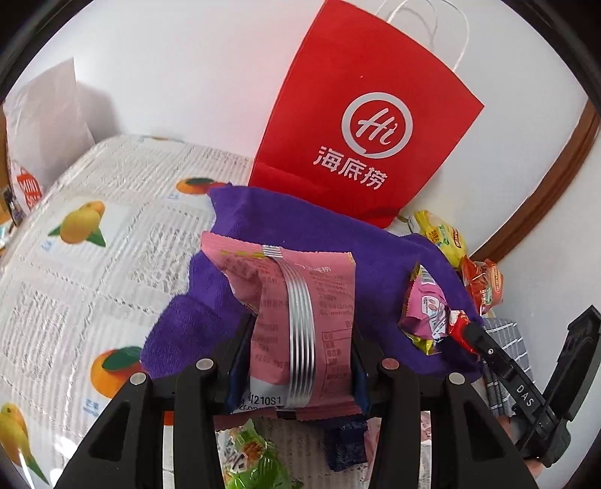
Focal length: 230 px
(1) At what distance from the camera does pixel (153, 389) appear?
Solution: About 6.1 centimetres
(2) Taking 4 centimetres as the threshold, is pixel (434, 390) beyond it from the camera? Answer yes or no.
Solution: Yes
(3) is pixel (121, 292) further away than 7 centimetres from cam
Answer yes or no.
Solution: Yes
